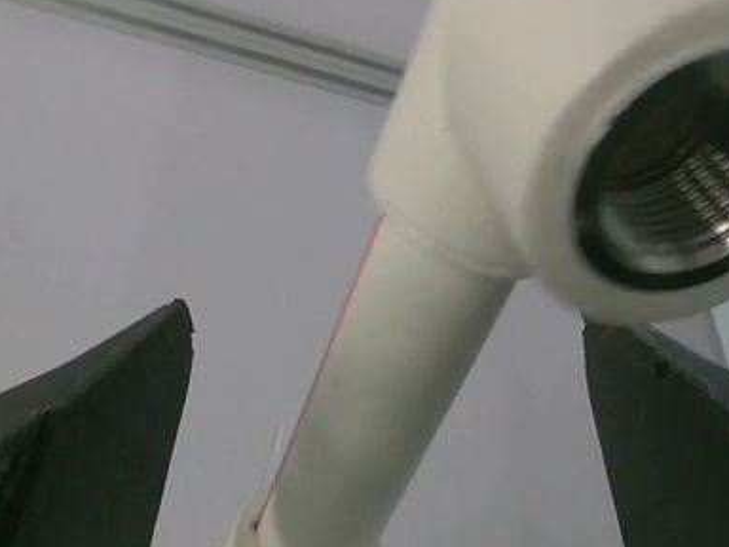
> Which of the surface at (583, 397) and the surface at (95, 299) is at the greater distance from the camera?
The surface at (583, 397)
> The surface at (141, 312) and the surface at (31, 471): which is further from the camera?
The surface at (141, 312)
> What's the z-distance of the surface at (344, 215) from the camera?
53.8 centimetres
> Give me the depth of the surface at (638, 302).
8.7 centimetres
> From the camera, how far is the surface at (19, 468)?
8.5 centimetres
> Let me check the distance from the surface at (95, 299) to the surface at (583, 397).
33.3 centimetres
